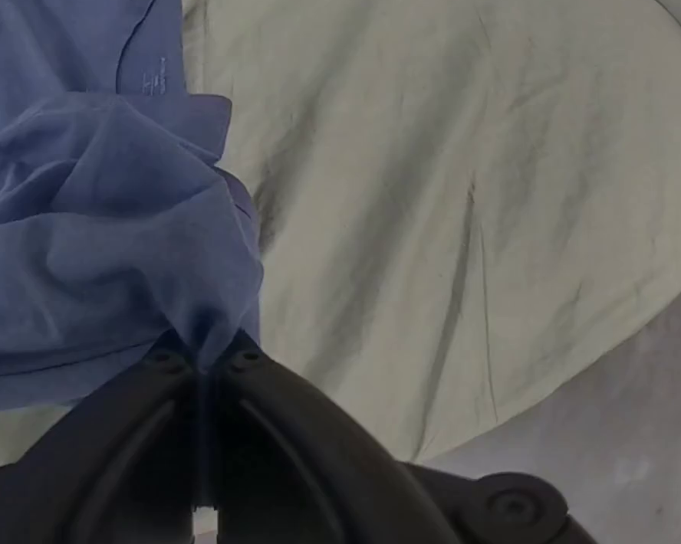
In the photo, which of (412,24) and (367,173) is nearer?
(367,173)

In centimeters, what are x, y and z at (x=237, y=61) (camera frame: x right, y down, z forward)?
(-5.3, -11.5, 21.5)

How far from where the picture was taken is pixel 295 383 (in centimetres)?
9.2

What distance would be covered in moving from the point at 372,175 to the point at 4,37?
24.9 cm

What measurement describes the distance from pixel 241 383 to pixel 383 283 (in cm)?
10.8

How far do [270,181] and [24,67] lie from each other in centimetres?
16.8

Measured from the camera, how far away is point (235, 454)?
3.58 inches

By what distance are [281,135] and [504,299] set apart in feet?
0.43

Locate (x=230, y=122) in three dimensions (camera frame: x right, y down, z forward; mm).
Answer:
(-54, -74, 203)

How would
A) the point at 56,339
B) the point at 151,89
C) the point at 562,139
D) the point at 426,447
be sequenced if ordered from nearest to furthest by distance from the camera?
the point at 56,339 < the point at 426,447 < the point at 151,89 < the point at 562,139

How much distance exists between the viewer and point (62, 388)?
0.14m

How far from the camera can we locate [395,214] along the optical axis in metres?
0.20

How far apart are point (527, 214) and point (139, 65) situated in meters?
0.22

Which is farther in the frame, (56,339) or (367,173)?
(367,173)

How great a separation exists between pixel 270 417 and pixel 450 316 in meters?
0.12

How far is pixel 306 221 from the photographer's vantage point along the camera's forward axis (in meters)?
0.19

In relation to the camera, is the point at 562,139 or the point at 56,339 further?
the point at 562,139

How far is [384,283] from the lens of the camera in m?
0.19

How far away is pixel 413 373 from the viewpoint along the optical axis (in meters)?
0.18

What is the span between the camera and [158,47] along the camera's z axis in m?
0.21

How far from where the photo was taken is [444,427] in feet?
0.58

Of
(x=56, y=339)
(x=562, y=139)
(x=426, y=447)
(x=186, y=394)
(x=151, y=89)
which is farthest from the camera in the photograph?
(x=562, y=139)

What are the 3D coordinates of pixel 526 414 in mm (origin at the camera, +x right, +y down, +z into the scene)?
(86, 66, 187)
